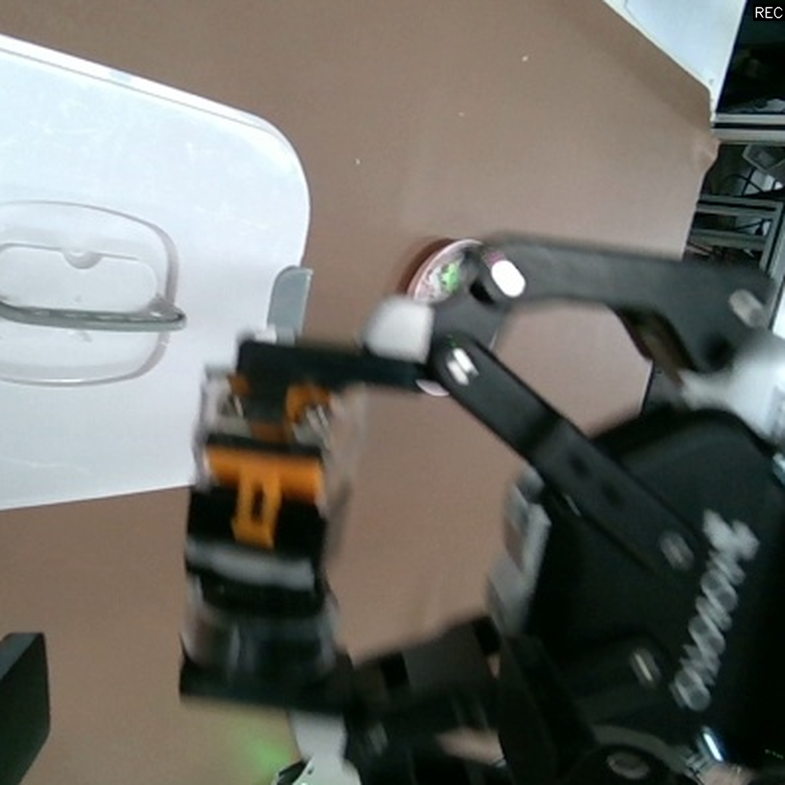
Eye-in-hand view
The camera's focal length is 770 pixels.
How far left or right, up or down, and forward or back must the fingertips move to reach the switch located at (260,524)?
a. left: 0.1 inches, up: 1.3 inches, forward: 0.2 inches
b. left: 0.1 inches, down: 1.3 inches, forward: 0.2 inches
a
